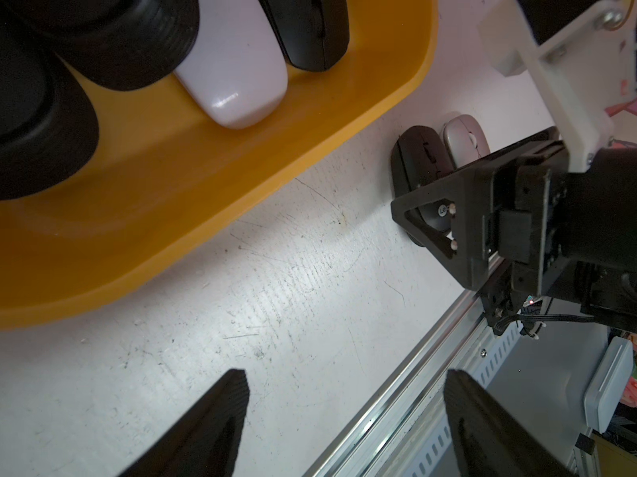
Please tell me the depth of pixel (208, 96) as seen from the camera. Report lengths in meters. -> 0.135
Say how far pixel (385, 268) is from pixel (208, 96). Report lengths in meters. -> 0.171
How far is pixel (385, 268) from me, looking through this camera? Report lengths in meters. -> 0.229
